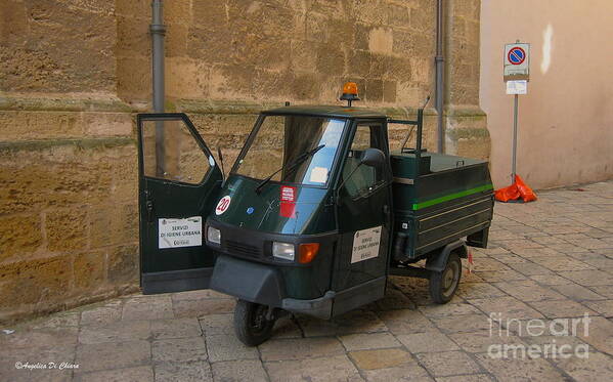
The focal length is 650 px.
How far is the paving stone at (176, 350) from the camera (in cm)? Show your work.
Edge pixels: (151, 351), (205, 348)
Physical span ≈ 37.8 cm
Span in the image = √((205 − 151)² + (351 − 348)²) = 54 px
Distance from the camera = focal length × physical span / span in the image = 650 × 37.8 / 54 = 455.0 cm
